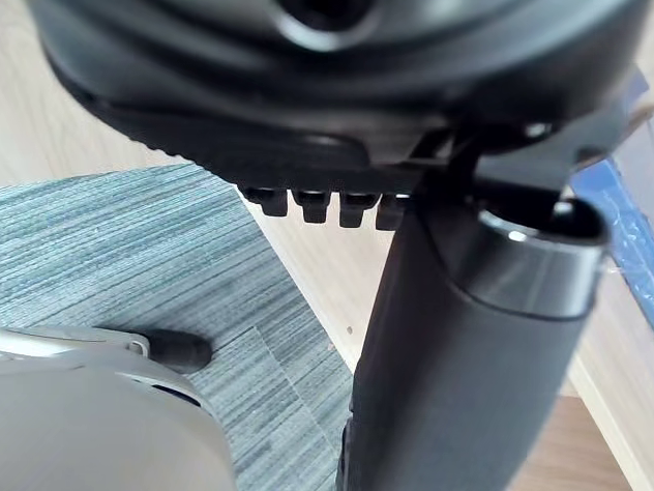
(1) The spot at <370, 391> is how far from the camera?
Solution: 6.0 cm
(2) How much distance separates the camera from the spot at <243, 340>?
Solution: 58.2 cm
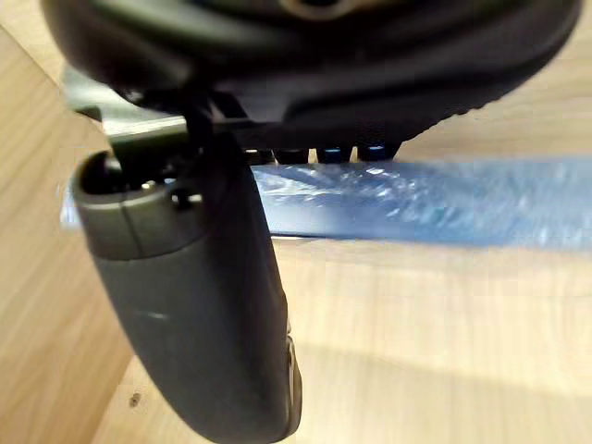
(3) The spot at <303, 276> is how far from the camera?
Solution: 31.3 cm
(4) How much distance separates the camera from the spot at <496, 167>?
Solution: 11.9 cm
